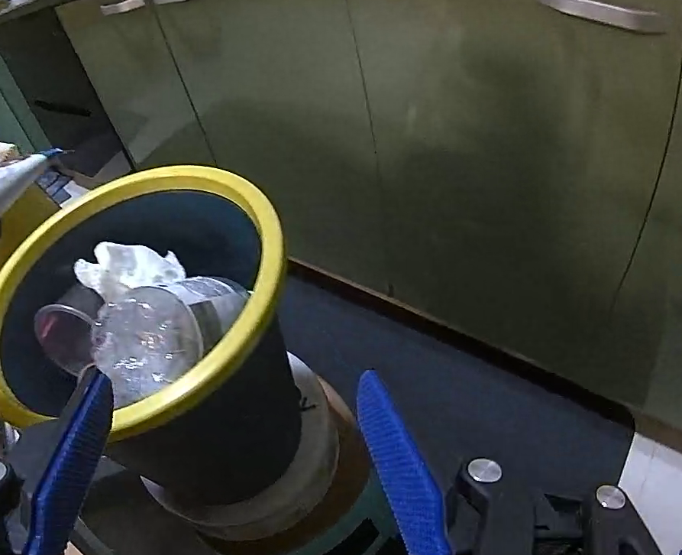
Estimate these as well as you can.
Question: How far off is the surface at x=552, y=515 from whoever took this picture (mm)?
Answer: About 75mm.

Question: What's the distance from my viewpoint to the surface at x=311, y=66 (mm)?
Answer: That's 624mm.

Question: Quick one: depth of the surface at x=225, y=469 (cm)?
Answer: 33.5cm.

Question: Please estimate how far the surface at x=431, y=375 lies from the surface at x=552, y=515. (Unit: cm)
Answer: About 89.2cm.

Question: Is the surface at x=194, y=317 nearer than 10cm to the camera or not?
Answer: no

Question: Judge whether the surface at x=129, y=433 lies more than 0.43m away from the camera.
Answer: no

